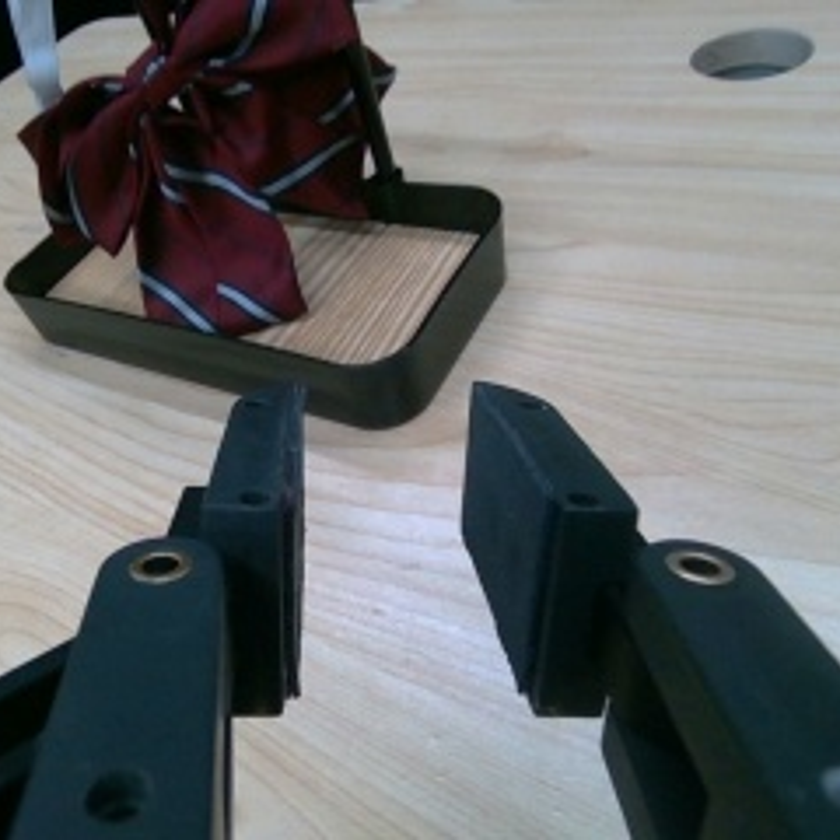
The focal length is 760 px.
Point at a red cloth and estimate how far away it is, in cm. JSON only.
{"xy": [197, 141], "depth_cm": 26.4}
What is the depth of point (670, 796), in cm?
6.5
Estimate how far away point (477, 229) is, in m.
0.288
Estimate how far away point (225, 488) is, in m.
0.078
